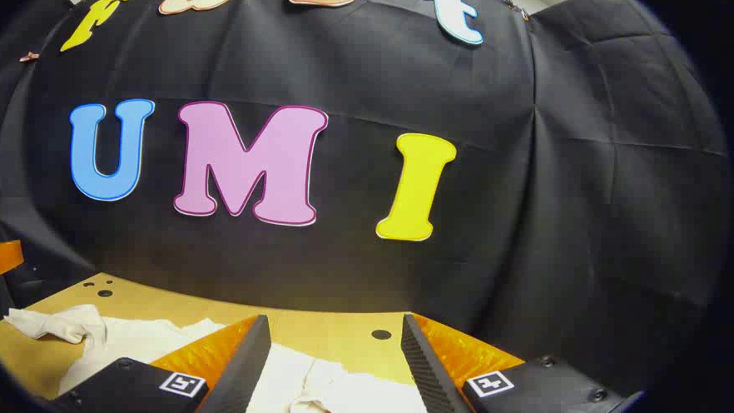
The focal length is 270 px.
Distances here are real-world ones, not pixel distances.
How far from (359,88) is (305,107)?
12.2 centimetres

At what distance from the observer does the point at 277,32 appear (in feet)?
1.348

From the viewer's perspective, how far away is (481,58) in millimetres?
529

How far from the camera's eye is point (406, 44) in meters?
0.484

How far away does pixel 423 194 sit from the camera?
59.2 centimetres

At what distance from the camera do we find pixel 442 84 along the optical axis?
53.3 cm

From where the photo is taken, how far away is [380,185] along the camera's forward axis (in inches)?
22.70

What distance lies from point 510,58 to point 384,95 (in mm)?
407

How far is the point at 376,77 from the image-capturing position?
0.497m

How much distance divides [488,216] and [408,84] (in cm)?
43.0

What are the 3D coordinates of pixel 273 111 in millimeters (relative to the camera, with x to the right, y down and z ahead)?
(-180, -212, 471)

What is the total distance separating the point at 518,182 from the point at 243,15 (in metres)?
0.813

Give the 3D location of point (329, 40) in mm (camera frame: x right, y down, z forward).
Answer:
(-65, -388, 447)

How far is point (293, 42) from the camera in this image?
16.94 inches

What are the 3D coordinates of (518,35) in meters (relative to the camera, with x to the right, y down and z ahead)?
(0.453, -0.541, 0.515)

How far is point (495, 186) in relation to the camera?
64.6cm
